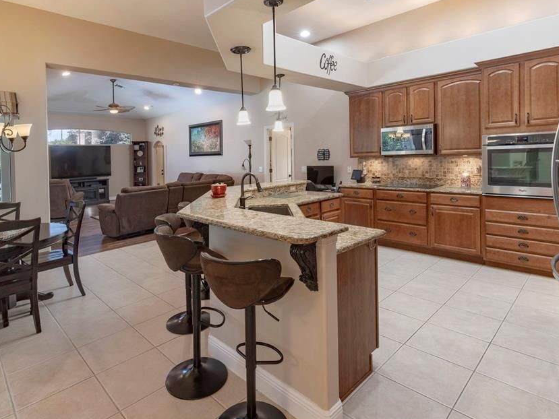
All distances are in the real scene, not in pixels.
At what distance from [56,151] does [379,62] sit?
9.52m

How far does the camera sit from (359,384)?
2.07 m

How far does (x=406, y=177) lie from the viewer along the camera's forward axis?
560 cm

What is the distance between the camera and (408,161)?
18.3 ft

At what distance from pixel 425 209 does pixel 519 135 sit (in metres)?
1.33

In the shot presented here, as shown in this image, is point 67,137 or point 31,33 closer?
point 31,33

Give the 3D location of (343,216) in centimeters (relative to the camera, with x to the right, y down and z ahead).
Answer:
(101, 12, 559)

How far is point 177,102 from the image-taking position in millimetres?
9694

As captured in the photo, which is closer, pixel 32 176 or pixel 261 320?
pixel 261 320

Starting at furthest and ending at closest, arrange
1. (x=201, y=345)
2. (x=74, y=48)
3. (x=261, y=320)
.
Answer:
(x=74, y=48) → (x=201, y=345) → (x=261, y=320)

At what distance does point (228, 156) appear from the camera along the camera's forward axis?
9047 millimetres

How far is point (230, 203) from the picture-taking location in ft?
9.47

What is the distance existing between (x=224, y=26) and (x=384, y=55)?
145 inches

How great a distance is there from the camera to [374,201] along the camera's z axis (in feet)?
17.2

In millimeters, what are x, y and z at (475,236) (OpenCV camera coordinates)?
(2374, 336, 4381)

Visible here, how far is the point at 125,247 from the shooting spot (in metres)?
5.39

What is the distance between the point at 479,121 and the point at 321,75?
2.05 meters

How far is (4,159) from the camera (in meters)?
4.22

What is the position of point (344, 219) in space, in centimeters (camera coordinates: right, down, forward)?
(102, 16, 555)

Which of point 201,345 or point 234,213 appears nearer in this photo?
point 234,213

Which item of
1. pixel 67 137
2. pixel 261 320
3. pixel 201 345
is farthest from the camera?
pixel 67 137

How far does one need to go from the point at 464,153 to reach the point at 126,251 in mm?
4967

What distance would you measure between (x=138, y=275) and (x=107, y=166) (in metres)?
8.41
